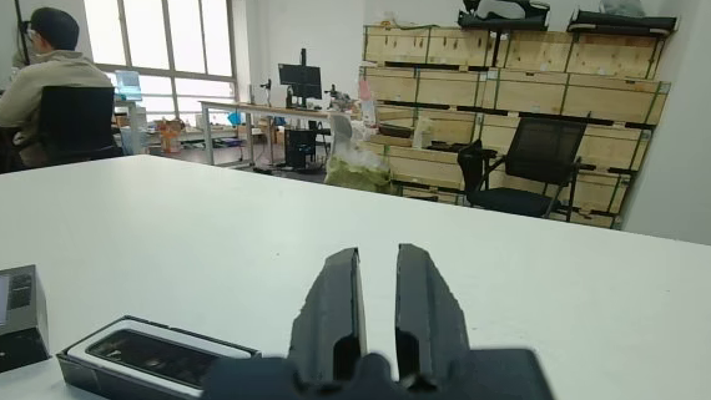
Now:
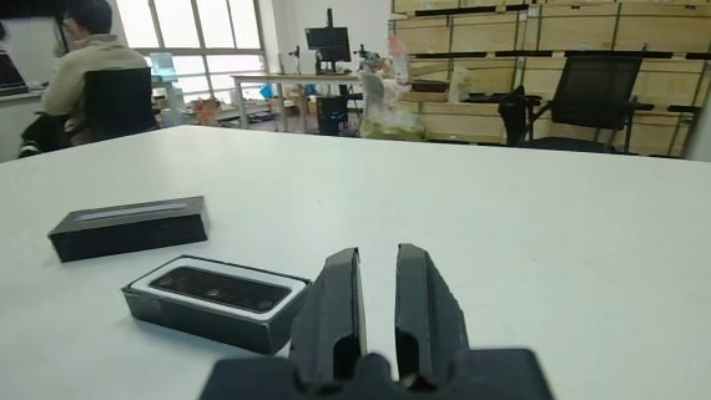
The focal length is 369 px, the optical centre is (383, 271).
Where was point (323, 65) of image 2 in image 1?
[294, 100]
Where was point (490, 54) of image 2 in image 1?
[452, 107]
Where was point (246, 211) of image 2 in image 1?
[200, 259]
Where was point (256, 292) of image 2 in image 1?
[199, 363]
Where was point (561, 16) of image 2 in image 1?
[517, 81]
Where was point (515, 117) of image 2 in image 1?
[473, 168]
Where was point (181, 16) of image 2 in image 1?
[152, 38]
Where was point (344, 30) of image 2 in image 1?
[317, 70]
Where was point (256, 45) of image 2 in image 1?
[227, 73]
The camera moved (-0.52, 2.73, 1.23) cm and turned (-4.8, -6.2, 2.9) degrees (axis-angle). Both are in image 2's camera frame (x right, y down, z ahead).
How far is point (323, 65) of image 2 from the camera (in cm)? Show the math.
Match in image 1: (294, 100)
Lens distortion: small
With the camera's turn undone = (294, 100) rotated by (4.8, 6.2, -2.9) degrees = (323, 69)
Parallax in y = 69 - 65 = 4 px, too small to triangulate
Depth ~ 364.9 cm
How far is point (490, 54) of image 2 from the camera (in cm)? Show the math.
Match in image 1: (452, 107)
Lens distortion: small
With the camera's turn undone = (452, 107) rotated by (4.8, 6.2, -2.9) degrees = (488, 59)
Parallax in y = 59 - 54 = 5 px, too small to triangulate
Depth ~ 244.3 cm
